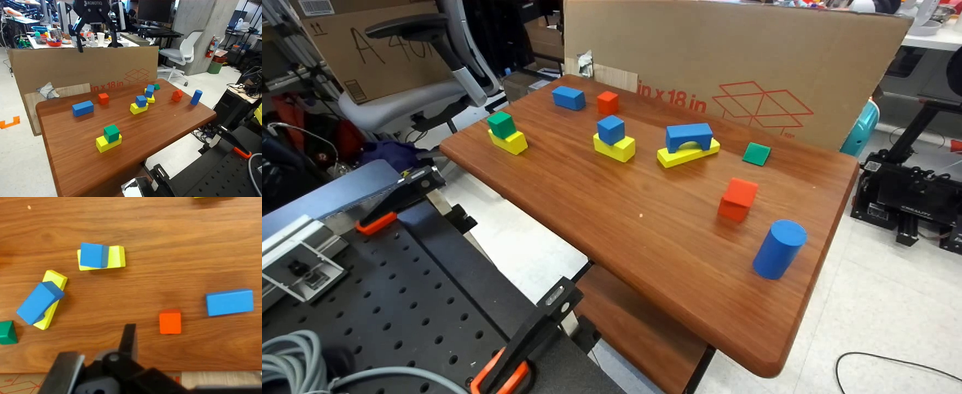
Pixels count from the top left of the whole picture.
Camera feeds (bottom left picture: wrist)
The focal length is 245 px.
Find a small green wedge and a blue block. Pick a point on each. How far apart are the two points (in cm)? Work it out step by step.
Small green wedge: pixel (4, 332), depth ≈ 37.9 cm
Blue block: pixel (93, 255), depth ≈ 30.8 cm
Difference in the image plane ≈ 18.9 cm
Depth difference = 37.9 - 30.8 = 7.1 cm
Straight-line distance = √(difference in the image plane² + depth difference²) = √(18.9² + 7.1²) = 20.2 cm
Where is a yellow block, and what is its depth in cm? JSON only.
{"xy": [117, 257], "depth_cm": 33.1}
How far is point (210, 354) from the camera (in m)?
0.377
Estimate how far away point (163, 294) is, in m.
0.364
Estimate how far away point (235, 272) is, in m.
0.346
